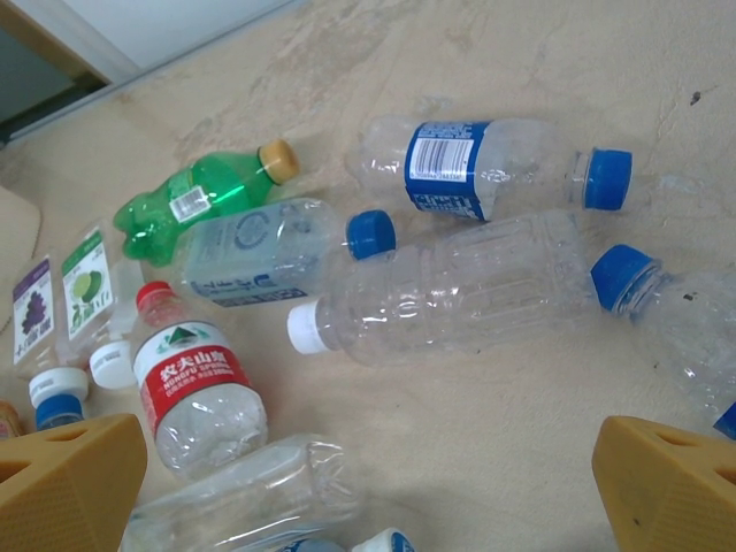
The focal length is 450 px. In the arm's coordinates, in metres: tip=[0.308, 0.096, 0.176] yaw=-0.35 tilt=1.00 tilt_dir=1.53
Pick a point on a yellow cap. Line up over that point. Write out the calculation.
Yellow cap: at (278, 162)
Where the gripper would land: (513, 472)
Gap right in the picture ≈ -0.131 m
Gap up in the picture ≈ 0.211 m
Picture right, in the arm's axes = (cos(yaw), sin(yaw)) = (cos(-0.35), sin(-0.35)) = (0.939, -0.343)
Picture up, in the arm's axes = (-sin(yaw), cos(yaw)) = (0.343, 0.939)
Move = gap right · picture right + gap up · picture up = -0.131 · (0.939, -0.343) + 0.211 · (0.343, 0.939) = (-0.051, 0.243) m
New position = tip + move = (0.308, 0.096) + (-0.051, 0.243) = (0.257, 0.339) m
Length of the move = √((-0.051)² + 0.243²) = 0.248 m
Already lined up (within 0.02 m)? 0.248 ≥ 0.02, so no
